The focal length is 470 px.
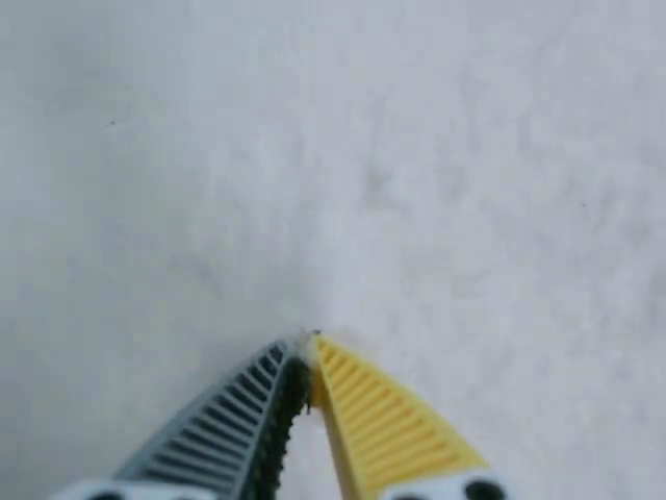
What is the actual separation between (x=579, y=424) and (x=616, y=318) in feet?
0.11

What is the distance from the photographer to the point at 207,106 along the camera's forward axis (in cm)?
15.0

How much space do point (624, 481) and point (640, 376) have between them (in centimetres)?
3.1

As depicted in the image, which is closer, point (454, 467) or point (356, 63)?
point (454, 467)

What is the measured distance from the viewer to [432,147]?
0.14m

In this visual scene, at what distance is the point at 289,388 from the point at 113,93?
0.367 feet

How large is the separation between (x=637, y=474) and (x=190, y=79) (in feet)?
0.59

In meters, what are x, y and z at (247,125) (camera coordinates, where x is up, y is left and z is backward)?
(0.040, 0.028, -0.149)

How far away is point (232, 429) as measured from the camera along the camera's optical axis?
0.09 metres

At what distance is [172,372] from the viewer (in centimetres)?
14.8

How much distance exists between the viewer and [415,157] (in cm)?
14.4

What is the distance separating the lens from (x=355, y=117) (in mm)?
146

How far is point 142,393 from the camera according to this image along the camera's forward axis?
0.15m

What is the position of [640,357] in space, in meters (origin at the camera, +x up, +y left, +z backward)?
(-0.031, -0.089, -0.137)

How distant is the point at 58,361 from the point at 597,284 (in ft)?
0.55

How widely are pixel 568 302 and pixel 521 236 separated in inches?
0.92

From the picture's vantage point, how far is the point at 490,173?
0.14 meters

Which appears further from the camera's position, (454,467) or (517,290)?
(517,290)

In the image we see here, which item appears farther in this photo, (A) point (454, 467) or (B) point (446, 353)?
(B) point (446, 353)

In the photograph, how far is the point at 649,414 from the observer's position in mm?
136

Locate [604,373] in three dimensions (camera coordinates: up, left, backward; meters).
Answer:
(-0.035, -0.079, -0.138)
